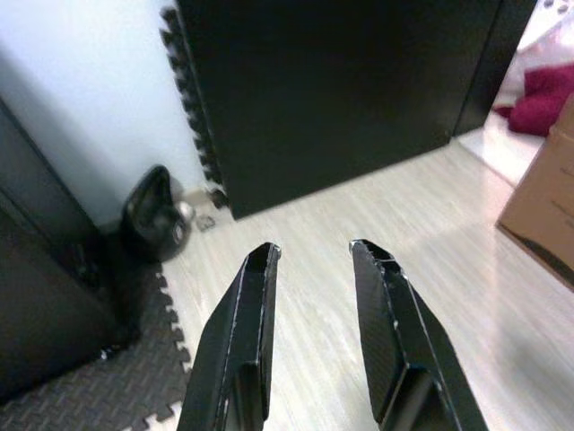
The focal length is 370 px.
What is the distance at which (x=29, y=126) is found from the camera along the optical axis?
79.6cm

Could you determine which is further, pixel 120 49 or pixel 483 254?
pixel 483 254

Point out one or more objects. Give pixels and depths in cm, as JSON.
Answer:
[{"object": "black kettlebell", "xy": [155, 215], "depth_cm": 95.0}]

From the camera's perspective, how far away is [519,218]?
0.917 m

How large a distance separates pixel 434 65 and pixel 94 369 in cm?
111.1

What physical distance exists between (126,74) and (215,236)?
1.568 ft

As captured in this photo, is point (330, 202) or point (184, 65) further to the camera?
point (330, 202)

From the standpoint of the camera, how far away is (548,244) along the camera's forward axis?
873mm

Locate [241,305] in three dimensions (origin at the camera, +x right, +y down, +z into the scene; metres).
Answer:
(-0.010, 0.019, 0.077)

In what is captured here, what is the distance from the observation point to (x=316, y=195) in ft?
3.724

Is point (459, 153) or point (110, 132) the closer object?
point (110, 132)

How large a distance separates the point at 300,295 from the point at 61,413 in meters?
0.576

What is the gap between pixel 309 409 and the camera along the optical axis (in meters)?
0.746

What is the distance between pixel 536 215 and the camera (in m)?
0.870

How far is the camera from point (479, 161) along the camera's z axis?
3.866 feet

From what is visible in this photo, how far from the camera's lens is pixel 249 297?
0.259ft

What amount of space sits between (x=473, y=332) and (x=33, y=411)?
98.6 centimetres

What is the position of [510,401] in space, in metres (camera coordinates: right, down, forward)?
(0.447, 0.382, 0.740)
